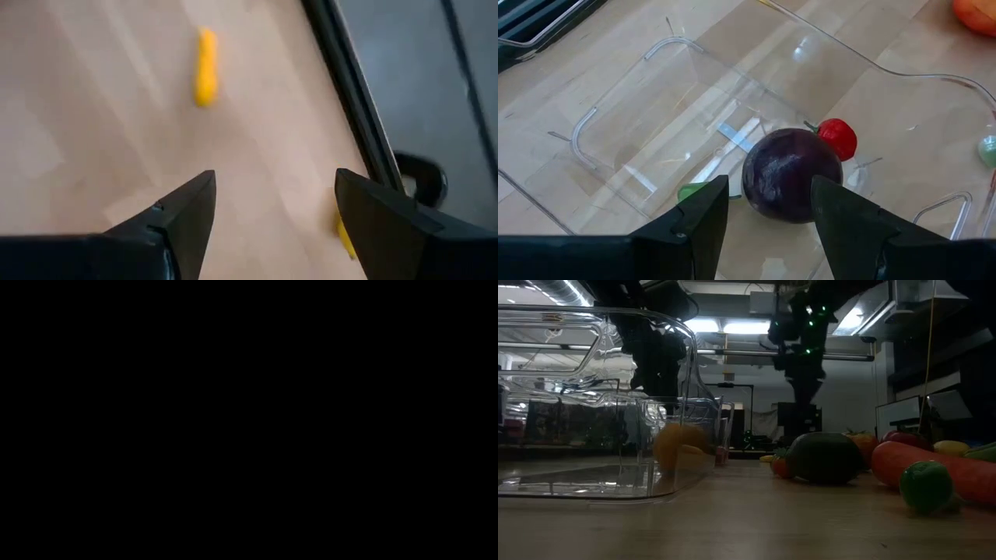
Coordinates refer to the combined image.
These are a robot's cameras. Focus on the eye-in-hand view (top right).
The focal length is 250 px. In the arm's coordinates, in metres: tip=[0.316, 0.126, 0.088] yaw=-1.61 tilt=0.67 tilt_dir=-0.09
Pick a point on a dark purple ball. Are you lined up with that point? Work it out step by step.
Dark purple ball: pixel (792, 177)
Spot straight below the gripper: (763, 197)
Error right in the picture ≈ 0.017 m
Error up in the picture ≈ 0.012 m
Picture right, in the arm's axes = (cos(yaw), sin(yaw)) = (cos(-1.61), sin(-1.61)) = (-0.039, -0.999)
Picture up, in the arm's axes = (-sin(yaw), cos(yaw)) = (0.999, -0.039)
Move = error right · picture right + error up · picture up = 0.017 · (-0.039, -0.999) + 0.012 · (0.999, -0.039) = (0.011, -0.017) m
New position = tip + move = (0.316, 0.126) + (0.011, -0.017) = (0.327, 0.109) m
Length of the move = √(0.011² + (-0.017)²) = 0.02025 m
Lined up (within 0.02 m)? 0.02025 ≥ 0.02, so no
